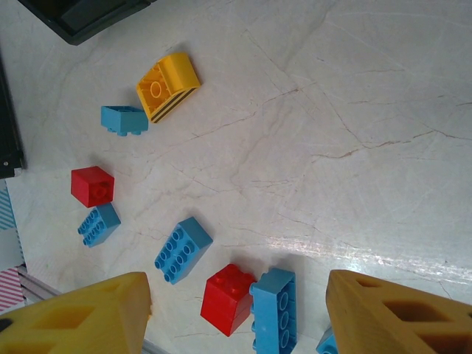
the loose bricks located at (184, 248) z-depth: 0.256 m
